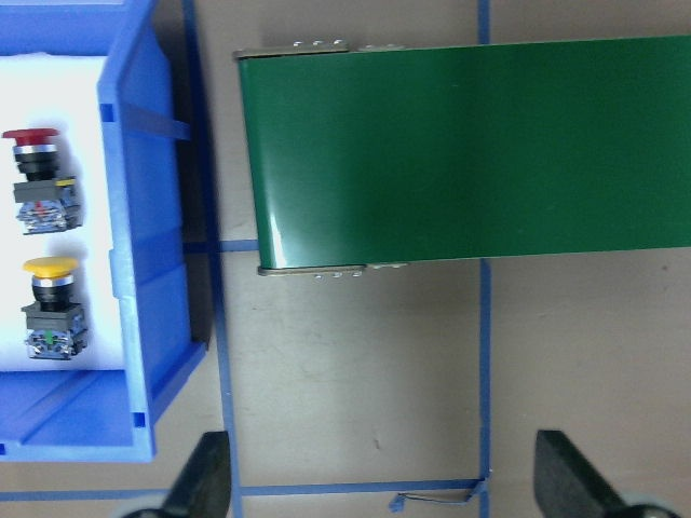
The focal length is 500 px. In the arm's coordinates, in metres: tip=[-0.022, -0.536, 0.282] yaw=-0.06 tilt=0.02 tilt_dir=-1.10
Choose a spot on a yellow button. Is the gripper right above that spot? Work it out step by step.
Yellow button: pixel (44, 267)
Spot straight below the gripper: (361, 283)
Error right in the picture ≈ -0.244 m
Error up in the picture ≈ 0.028 m
Picture right, in the arm's axes = (cos(yaw), sin(yaw)) = (cos(-0.06), sin(-0.06)) = (0.998, -0.060)
Picture up, in the arm's axes = (-sin(yaw), cos(yaw)) = (0.060, 0.998)
Move = error right × picture right + error up × picture up = -0.244 × (0.998, -0.060) + 0.028 × (0.060, 0.998) = (-0.242, 0.043) m
Target = tip + move = (-0.022, -0.536) + (-0.242, 0.043) = (-0.264, -0.493) m
Length of the move = √((-0.242)² + 0.043²) = 0.246 m
Lined up (within 0.02 m)? 0.246 ≥ 0.02, so no
